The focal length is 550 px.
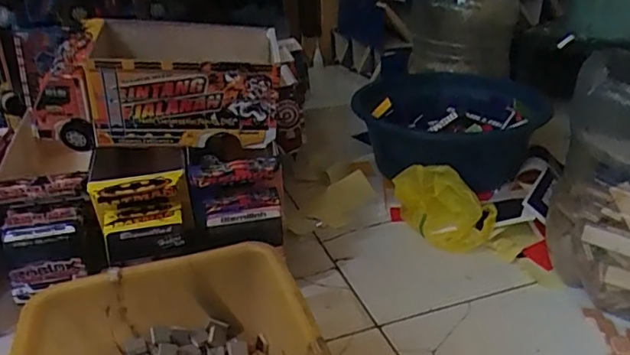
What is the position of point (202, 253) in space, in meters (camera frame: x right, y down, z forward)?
(-0.129, 0.087, 0.633)

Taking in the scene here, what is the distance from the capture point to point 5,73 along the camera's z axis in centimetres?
128.1

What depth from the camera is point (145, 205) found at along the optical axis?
707mm

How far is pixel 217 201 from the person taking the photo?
73.0 cm

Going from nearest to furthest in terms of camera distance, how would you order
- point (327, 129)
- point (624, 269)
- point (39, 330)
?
point (39, 330) → point (624, 269) → point (327, 129)

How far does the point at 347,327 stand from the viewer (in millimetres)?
689

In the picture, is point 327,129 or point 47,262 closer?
point 47,262

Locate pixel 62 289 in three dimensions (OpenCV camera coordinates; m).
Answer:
(-0.272, 0.121, 0.595)

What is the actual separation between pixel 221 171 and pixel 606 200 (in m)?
0.466

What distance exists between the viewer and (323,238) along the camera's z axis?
0.867m

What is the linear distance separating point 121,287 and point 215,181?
0.181 m

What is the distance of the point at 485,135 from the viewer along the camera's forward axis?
3.063 feet

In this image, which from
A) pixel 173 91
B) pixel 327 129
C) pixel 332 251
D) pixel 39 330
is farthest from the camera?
pixel 327 129

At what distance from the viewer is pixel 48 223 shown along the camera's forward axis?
0.703 m

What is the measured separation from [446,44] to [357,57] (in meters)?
0.386

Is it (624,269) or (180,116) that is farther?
(180,116)

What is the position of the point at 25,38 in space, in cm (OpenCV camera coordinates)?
(-65.9, -31.6, 125.9)

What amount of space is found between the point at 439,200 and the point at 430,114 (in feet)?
1.006

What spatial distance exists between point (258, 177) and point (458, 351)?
32.9 centimetres

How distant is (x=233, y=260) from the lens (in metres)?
0.642

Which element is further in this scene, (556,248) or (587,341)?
(556,248)

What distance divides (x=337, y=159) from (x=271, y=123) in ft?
1.182

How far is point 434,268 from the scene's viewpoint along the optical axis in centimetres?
78.6
